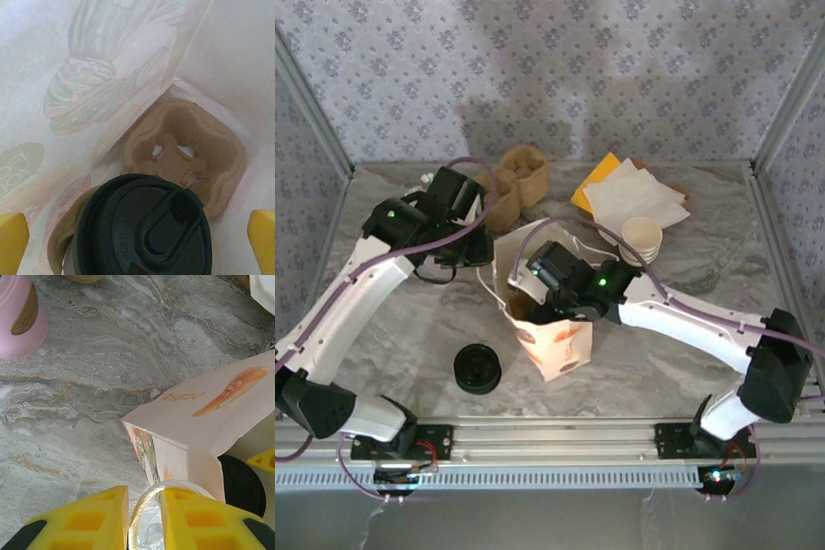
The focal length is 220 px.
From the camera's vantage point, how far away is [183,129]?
0.263 m

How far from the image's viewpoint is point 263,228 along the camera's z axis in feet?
0.275

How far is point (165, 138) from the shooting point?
0.261 meters

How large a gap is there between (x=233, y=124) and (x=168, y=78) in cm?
9.5

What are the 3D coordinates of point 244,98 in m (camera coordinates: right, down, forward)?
(0.130, -0.047, 0.271)

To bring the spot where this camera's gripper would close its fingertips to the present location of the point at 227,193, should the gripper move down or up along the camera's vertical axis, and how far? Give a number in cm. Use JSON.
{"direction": "down", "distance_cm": 2.9}

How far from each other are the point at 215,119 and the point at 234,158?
5.0 cm

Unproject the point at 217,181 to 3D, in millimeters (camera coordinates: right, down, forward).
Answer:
(92, 51, 257)

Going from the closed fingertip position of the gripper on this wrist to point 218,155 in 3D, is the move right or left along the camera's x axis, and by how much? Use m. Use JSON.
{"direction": "right", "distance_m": 0.094}

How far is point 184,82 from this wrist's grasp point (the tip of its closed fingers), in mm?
212

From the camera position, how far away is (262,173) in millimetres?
257

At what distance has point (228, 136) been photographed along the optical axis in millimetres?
265

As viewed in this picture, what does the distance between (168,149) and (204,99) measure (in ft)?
0.245

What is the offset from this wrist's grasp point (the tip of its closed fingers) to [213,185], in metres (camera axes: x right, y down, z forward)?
(0.087, 0.020, 0.163)

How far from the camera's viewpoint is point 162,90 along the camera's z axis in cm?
26.6

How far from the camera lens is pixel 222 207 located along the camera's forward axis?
254 mm

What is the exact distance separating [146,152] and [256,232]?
0.173 meters

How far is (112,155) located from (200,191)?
0.354 ft

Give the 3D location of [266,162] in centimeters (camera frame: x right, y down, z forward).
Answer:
(15.1, 2.9, 26.1)

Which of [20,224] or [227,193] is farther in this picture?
[227,193]

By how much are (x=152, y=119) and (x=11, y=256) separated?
200 mm

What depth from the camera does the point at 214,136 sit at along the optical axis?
26.4 cm

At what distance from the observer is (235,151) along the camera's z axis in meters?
0.263

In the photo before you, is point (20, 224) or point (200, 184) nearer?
point (20, 224)
